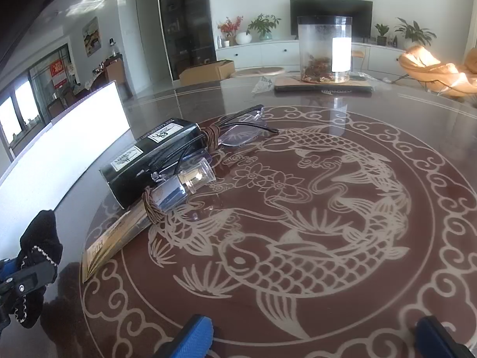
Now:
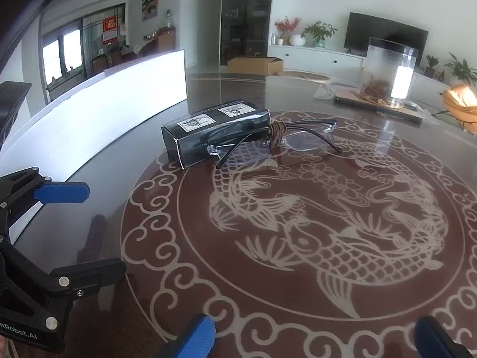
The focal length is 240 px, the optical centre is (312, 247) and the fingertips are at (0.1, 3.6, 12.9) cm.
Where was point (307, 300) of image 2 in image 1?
[248, 327]
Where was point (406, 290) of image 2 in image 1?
[364, 292]
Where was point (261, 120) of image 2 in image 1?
[193, 134]
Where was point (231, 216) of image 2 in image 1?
[168, 248]
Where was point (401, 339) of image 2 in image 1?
[363, 354]
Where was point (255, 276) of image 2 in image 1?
[195, 310]
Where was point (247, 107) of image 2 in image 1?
[176, 126]
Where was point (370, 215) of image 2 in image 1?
[313, 211]
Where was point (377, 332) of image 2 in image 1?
[332, 350]
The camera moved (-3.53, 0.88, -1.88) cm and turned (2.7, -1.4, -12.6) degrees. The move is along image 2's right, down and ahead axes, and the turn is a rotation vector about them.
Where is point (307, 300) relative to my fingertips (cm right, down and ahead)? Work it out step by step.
In image 1: (248, 327)
Lens distortion: small
With the camera's turn undone = (248, 327) rotated by (-2.7, 1.4, 12.6) degrees = (236, 324)
Disparity in x = 236 - 307 = -71 px
Pixels from centre = 236 - 312 = -76 px
Depth = (focal length * move right - pixels from centre * move ahead) / disparity = (240 * (-3.53) - (-76) * (-1.88)) / (-71) = (-847.2 - 142.88) / (-71) = -990.08 / (-71) = 13.9 cm
Right of the camera = (x - centre x) * depth / focal length = (307 - 312) * 13.9 / 240 = -0.3 cm
Down from the camera = (y - centre y) * depth / focal length = (300 - 247) * 13.9 / 240 = 3.1 cm
From the fingertips = (right, down, depth) - fingertips = (-0.3, 3.1, 13.9) - (0.1, 3.6, 12.9) = (-0.4, -0.5, 1.0) cm
Between the fingers? maybe
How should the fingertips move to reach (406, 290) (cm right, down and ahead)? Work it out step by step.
In image 1: (364, 292)
Lens distortion: too large to triangulate
Depth: about 14.2 cm
Right of the camera: about 5.9 cm
Down from the camera: about 2.7 cm
From the fingertips = (right, down, depth) - fingertips = (5.9, 2.7, 14.2) - (0.1, 3.6, 12.9) = (5.8, -0.9, 1.3) cm
Between the fingers? no
